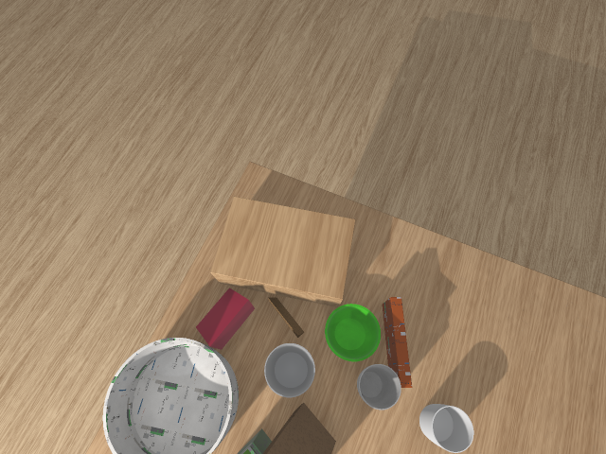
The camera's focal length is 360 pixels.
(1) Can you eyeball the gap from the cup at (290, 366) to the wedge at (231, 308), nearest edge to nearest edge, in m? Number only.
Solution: 0.085
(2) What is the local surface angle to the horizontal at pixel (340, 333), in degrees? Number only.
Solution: 1
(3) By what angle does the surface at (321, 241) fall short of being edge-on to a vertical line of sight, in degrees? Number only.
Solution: 90
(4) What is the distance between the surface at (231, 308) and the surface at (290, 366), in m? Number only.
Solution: 0.156
